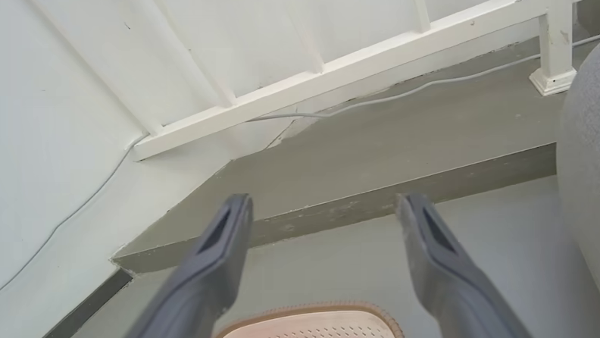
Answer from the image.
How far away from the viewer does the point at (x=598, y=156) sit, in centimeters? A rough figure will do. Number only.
30
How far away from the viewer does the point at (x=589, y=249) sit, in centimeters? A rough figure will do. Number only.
36
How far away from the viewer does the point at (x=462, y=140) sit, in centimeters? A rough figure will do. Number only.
64
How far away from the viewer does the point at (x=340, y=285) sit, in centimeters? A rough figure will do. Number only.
63
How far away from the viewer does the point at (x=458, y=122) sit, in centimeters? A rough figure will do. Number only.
68
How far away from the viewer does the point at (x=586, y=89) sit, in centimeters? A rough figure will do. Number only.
33
